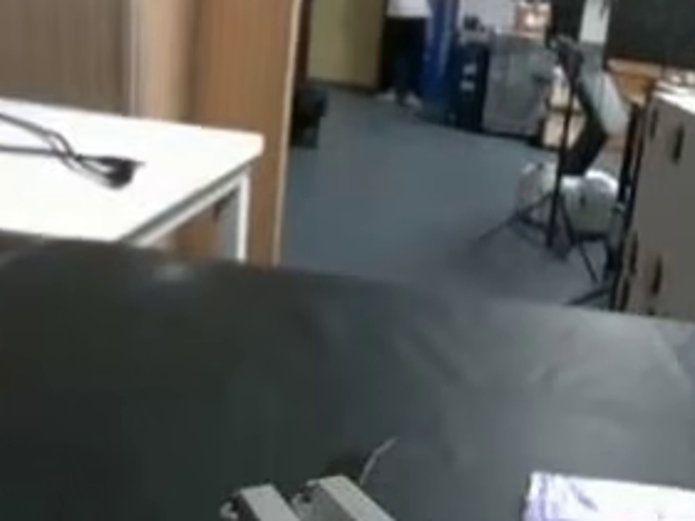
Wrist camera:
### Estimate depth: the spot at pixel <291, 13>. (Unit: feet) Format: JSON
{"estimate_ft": 6.8}

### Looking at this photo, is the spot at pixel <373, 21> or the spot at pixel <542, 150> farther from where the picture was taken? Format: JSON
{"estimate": "spot at pixel <373, 21>"}

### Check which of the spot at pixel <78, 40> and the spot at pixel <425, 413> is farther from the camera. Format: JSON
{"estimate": "spot at pixel <78, 40>"}

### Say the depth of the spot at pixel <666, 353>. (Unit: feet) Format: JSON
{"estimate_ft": 2.0}

